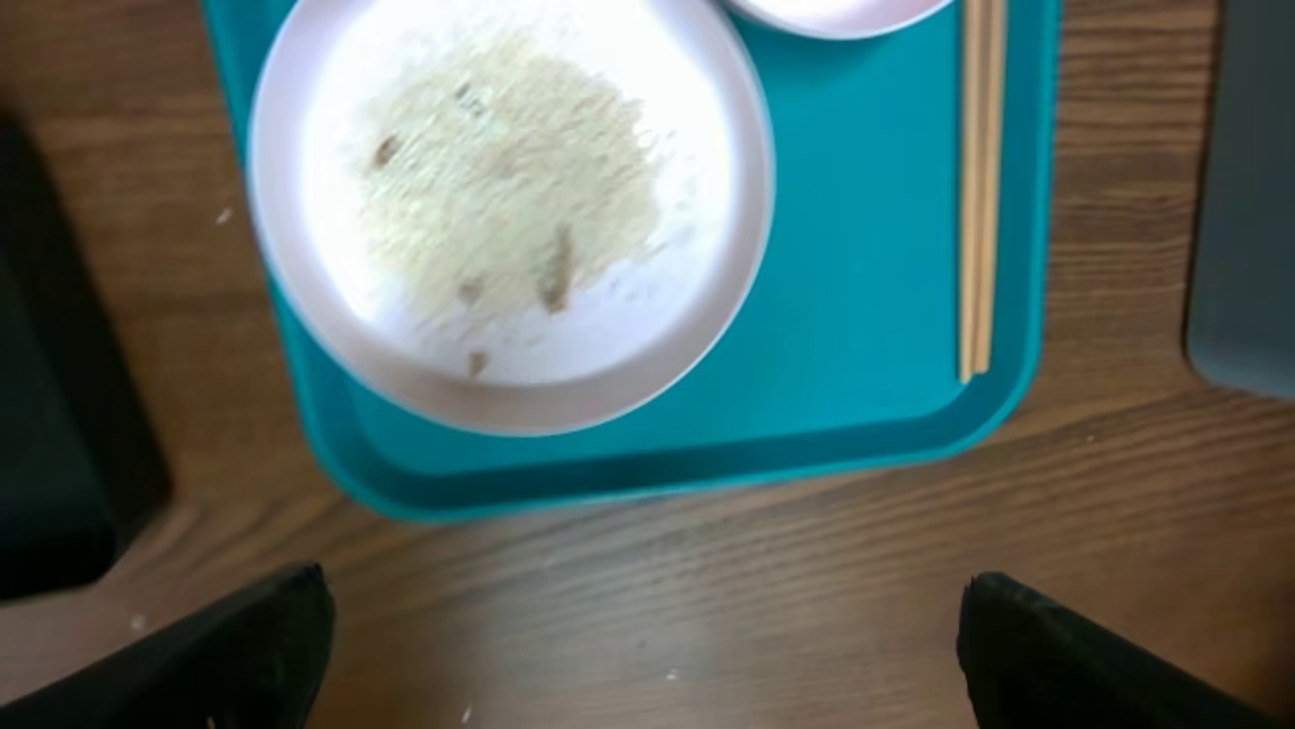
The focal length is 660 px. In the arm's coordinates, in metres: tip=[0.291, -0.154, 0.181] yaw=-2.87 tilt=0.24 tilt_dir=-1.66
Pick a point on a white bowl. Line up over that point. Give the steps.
White bowl: at (587, 361)
Spot straight below the gripper: (610, 345)
Gap right in the picture: about -0.009 m
Gap up in the picture: about -0.007 m
Picture right, in the arm's axes = (cos(yaw), sin(yaw)) = (cos(-2.87), sin(-2.87)) = (-0.963, -0.268)
Picture up, in the arm's axes = (-sin(yaw), cos(yaw)) = (0.268, -0.963)
Move = gap right * picture right + gap up * picture up = -0.009 * (-0.963, -0.268) + (-0.007) * (0.268, -0.963) = (0.007, 0.009) m
Target = tip + move = (0.291, -0.154) + (0.007, 0.009) = (0.298, -0.145) m
Distance to move = sqrt(0.007^2 + 0.009^2) = 0.011 m
Lined up already (within 0.02 m)? 0.011 < 0.02, so yes
